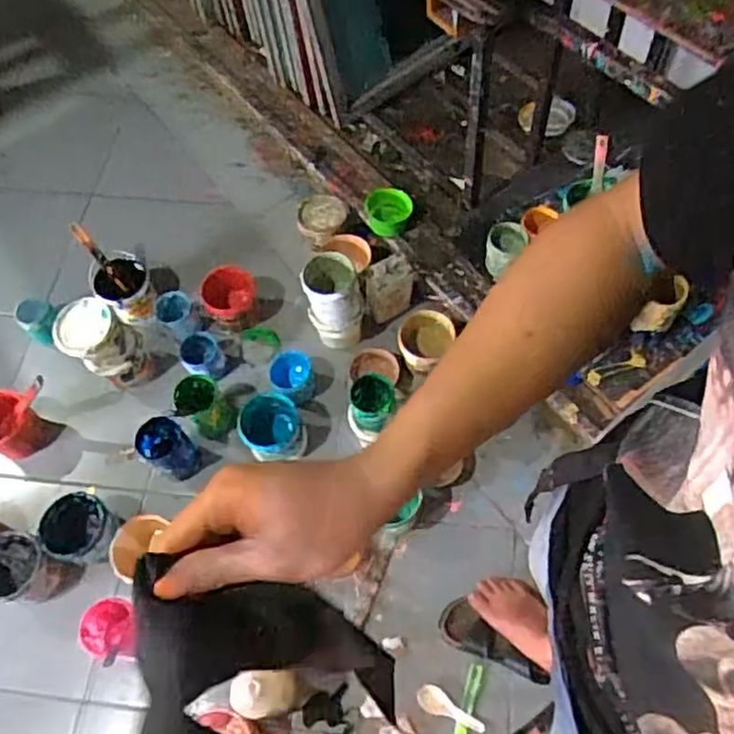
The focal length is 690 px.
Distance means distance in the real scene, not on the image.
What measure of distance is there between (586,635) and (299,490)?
245 mm

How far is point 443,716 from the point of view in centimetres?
132.7

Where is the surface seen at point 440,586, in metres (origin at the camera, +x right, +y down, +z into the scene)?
(0.149, 0.433, 1.414)

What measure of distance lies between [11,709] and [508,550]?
0.98 m

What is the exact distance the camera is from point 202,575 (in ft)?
1.25

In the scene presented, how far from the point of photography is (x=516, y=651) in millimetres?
1304

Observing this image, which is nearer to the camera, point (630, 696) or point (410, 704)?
point (630, 696)

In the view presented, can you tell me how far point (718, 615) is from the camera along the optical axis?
0.30 meters

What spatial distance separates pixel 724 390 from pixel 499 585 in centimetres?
110.4

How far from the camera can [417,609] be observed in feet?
4.61

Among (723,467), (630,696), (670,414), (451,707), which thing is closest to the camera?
(723,467)

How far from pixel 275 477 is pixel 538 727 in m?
1.12

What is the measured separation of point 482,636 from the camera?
133.3cm

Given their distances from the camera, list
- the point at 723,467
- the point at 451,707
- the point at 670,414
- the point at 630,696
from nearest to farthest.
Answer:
the point at 723,467
the point at 630,696
the point at 670,414
the point at 451,707

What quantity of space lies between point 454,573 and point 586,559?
0.97m

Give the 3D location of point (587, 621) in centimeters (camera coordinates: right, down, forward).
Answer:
(15.5, 17.6, 49.3)

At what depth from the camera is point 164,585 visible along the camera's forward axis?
37.7cm

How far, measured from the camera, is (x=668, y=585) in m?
0.33

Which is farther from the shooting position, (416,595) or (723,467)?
(416,595)

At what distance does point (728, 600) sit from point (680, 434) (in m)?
0.16

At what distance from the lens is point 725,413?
0.32m

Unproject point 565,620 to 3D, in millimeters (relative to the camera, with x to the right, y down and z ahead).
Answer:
(150, 188, 531)
